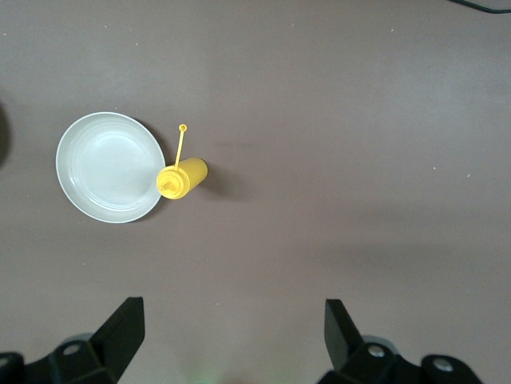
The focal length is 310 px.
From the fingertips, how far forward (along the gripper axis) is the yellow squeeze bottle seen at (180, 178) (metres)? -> 0.261 m
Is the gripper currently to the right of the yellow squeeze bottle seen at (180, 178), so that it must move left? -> Yes
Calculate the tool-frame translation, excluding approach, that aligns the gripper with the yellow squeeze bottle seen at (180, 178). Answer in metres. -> Left by 0.091 m; up by 0.051 m
